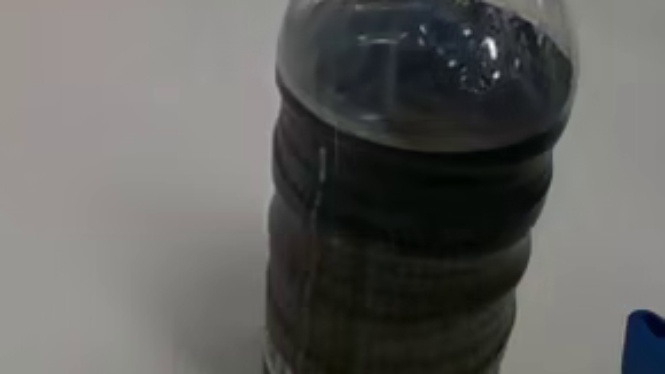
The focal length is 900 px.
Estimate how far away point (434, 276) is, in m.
0.205
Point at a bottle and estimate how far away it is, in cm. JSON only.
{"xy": [425, 83], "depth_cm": 18.0}
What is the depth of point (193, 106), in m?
0.393
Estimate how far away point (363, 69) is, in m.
0.183
